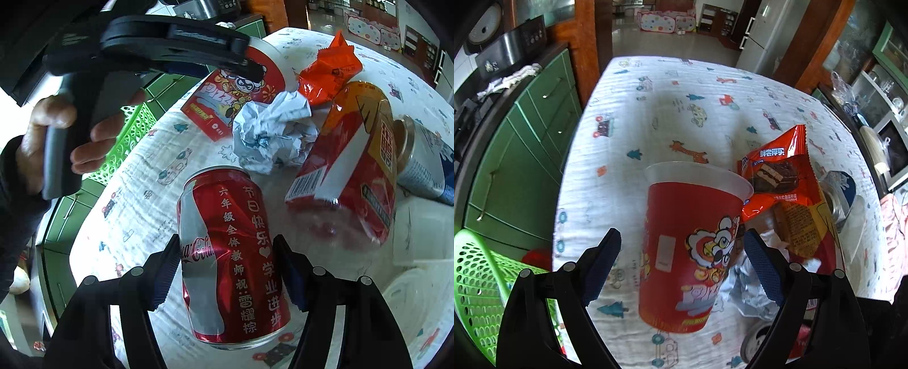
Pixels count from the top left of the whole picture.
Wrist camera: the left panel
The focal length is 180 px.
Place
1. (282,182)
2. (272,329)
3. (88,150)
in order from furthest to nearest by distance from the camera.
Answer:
(282,182), (88,150), (272,329)

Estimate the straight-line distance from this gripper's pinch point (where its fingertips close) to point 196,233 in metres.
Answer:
0.041

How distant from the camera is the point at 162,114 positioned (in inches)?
23.68

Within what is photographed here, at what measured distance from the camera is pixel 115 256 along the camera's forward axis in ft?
0.607

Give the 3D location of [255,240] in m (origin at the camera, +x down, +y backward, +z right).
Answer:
(0.026, -0.091, 0.016)

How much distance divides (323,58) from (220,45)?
8.5cm

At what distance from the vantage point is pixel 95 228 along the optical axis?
21.7 centimetres

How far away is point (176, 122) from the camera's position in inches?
9.39

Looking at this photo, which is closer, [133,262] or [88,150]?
[88,150]

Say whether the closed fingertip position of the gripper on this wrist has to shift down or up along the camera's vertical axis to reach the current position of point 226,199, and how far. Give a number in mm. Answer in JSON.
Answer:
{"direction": "up", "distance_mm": 33}

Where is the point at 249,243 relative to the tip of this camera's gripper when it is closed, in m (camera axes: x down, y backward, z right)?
(-0.010, 0.040, 0.011)

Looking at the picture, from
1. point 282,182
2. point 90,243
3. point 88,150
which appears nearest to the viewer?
point 88,150

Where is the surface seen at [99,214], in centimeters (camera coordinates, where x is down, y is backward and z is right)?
(3.4, -22.5, -20.3)

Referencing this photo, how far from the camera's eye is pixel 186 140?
0.709 feet

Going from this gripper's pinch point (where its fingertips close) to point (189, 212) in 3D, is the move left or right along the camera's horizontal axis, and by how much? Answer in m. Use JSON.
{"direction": "left", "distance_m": 0.023}

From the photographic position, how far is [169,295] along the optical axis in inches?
5.77

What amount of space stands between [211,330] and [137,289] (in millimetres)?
43

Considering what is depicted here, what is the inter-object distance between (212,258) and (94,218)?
0.253 meters

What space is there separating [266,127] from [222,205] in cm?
6.9

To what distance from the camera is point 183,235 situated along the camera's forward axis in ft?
0.333

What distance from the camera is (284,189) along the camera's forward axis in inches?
6.03

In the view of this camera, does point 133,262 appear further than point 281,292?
Yes

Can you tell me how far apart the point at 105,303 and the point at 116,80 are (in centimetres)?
13.0

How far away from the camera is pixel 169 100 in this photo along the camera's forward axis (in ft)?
1.930

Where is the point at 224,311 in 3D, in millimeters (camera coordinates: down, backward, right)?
(58, -72, -1)

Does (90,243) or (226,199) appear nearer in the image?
(226,199)

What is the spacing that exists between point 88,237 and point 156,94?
21.23 inches
